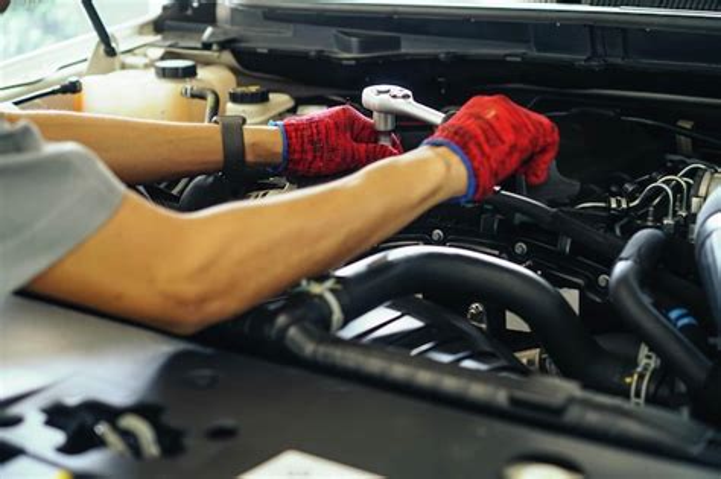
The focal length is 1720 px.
Okay, and how long is the reservoir cap at 175,69 (feet)?
Answer: 0.2 ft or so.
The red glove at 498,143 less wide than 0.7 ft?
Answer: Yes
I want to know how far the glove cuff at 466,164 is from the camera. Give it in feet.
Answer: Somewhere near 5.4 ft.
How do the reservoir cap at 175,69 and the red glove at 498,143 compare, which is closer to the camera?
Answer: The nearer one is the red glove.
